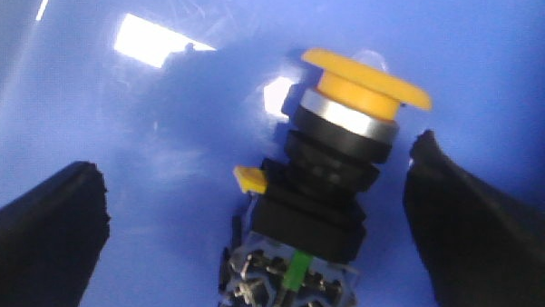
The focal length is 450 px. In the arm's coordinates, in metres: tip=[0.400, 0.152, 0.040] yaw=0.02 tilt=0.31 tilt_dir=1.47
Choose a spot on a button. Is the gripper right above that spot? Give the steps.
Button: pixel (297, 270)
Where the gripper would land: (253, 211)
Gap right in the image ~ 0.013 m
Gap up in the image ~ -0.015 m
Image right, in the arm's axes = (cos(yaw), sin(yaw)) = (cos(0.02), sin(0.02)) = (1.000, 0.020)
Image up, in the arm's axes = (-sin(yaw), cos(yaw)) = (-0.020, 1.000)
Move = gap right * image right + gap up * image up = 0.013 * (1.000, 0.020) + (-0.015) * (-0.020, 1.000) = (0.013, -0.015) m
Goal = tip + move = (0.400, 0.152) + (0.013, -0.015) = (0.413, 0.137) m
Distance to move = sqrt(0.013**2 + (-0.015)**2) = 0.01985 m
Lined up (within 0.02 m)? 0.01985 < 0.02, so yes
